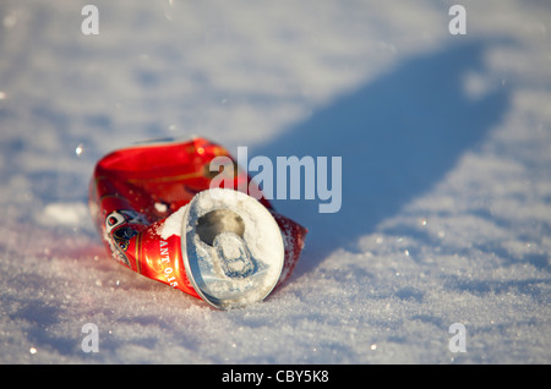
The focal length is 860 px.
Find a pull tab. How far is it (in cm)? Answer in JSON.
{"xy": [233, 256], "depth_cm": 38.3}
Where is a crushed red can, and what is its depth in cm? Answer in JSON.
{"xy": [192, 223], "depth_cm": 38.5}
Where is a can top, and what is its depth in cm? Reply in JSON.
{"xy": [230, 248], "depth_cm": 38.5}
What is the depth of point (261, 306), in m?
0.382
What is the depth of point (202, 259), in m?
0.382
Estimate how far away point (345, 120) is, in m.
0.574
